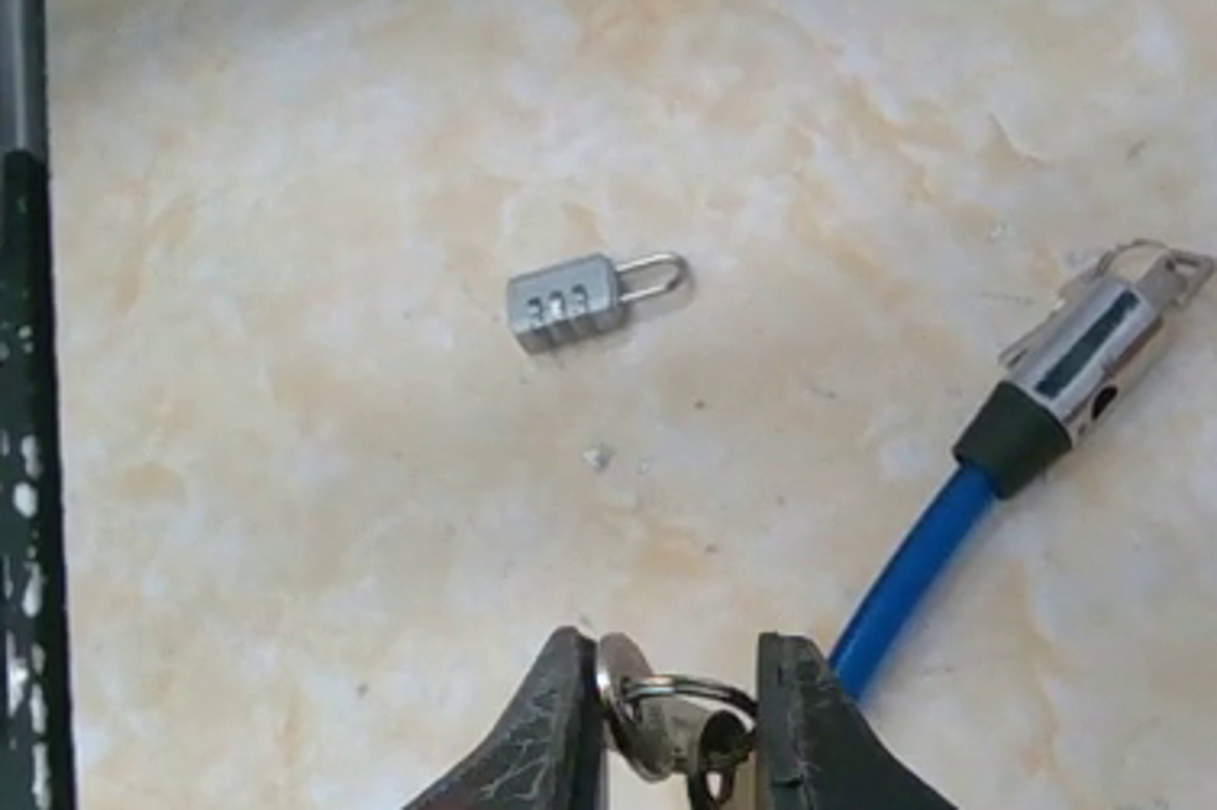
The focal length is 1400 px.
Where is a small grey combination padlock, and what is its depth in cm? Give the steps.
Location: (572, 298)
Endpoints: (512, 319), (685, 269)
Apparent size = √((685 - 512)² + (319 - 269)²) = 180 px
Actual size ≈ 5.3 cm
Distance = focal length × actual size / apparent size = 1400 × 5.3 / 180 = 41.2 cm
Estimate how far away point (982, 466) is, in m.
0.35
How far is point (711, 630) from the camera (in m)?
0.36
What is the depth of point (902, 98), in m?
0.42
